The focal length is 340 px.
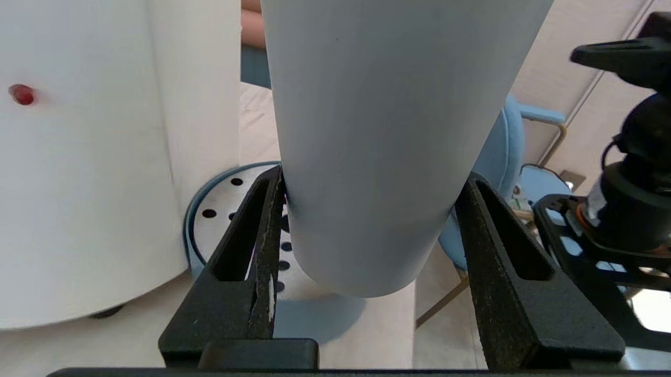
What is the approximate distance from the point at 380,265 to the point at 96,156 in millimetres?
139

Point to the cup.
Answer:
[377,131]

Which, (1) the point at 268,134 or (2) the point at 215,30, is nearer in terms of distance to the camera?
(2) the point at 215,30

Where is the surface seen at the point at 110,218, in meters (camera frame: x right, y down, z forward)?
(-0.120, 0.013, 0.180)

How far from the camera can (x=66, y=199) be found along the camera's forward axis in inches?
6.40

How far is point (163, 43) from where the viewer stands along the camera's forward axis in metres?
0.154

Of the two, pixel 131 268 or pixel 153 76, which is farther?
pixel 131 268

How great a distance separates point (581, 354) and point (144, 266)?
0.220 metres

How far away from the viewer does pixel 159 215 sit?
0.200 meters

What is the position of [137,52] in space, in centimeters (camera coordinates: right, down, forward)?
(-8.6, -6.1, 14.5)

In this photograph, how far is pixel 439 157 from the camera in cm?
9.3

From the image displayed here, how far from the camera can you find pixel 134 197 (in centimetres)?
18.2

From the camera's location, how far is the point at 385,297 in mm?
250

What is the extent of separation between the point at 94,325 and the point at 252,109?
0.296 m

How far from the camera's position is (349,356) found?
21.2 cm

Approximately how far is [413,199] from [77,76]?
139mm

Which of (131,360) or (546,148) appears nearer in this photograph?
(131,360)

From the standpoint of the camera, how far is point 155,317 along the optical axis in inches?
8.37
